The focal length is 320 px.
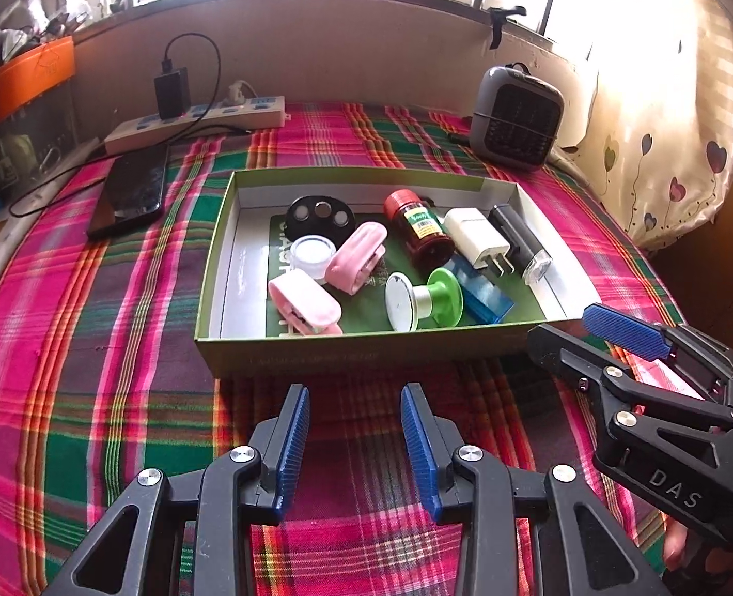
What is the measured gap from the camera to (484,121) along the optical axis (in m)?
0.33

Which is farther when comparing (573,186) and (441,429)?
(573,186)

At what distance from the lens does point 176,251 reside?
192 millimetres

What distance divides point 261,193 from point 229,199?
3.4cm

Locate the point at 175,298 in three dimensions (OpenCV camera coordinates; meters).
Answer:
(-0.118, -0.001, 0.171)

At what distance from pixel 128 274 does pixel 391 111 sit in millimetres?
439

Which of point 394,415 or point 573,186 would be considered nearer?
point 394,415

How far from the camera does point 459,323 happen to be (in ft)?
0.62

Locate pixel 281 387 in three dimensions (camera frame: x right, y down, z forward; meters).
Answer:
(-0.042, 0.044, 0.148)

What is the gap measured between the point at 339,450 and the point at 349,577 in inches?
2.39

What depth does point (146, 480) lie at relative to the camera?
0.06 meters

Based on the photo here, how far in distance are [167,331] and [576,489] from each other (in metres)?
0.20

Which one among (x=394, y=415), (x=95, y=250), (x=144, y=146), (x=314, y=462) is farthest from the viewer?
(x=144, y=146)

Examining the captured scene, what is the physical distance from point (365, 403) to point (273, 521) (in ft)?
0.29

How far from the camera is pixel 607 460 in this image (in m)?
0.07

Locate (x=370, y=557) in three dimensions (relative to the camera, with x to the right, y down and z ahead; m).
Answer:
(0.003, 0.110, 0.103)

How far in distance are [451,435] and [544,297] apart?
17.4cm

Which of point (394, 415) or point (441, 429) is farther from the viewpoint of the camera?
point (394, 415)

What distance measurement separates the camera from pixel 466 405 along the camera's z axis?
0.16 metres

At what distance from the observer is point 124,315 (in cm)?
15.7

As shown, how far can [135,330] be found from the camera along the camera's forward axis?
0.500 feet

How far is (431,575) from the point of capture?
98 mm

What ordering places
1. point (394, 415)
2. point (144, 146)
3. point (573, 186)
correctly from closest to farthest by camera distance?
point (394, 415) → point (144, 146) → point (573, 186)
